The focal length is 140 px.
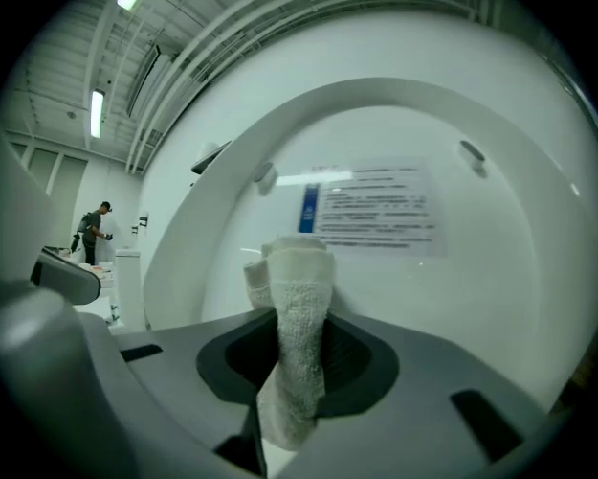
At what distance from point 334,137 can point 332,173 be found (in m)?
0.07

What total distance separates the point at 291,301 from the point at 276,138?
0.783 ft

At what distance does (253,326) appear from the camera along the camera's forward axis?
0.07 m

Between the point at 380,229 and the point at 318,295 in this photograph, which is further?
the point at 380,229

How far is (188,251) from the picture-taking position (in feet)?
0.50

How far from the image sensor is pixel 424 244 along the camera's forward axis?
0.10 m

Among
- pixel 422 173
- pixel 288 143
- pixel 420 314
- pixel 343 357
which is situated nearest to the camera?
pixel 343 357

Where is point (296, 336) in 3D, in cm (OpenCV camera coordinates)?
(-0.2, 5.8, 7.7)

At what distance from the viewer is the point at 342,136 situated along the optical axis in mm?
171

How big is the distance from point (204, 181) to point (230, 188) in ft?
0.12

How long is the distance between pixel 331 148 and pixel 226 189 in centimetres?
15.2

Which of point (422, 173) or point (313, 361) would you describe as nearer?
point (313, 361)

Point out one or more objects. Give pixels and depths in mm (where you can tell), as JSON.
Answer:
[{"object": "lid", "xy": [489, 284]}, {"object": "cloth", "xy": [301, 304], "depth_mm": 81}]

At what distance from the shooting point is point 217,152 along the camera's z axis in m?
0.41

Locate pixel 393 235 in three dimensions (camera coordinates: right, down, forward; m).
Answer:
(0.082, -0.004, 0.112)

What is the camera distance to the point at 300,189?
0.537 ft

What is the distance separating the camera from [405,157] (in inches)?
5.04

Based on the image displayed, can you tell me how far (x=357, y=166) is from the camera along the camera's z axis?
0.482 feet
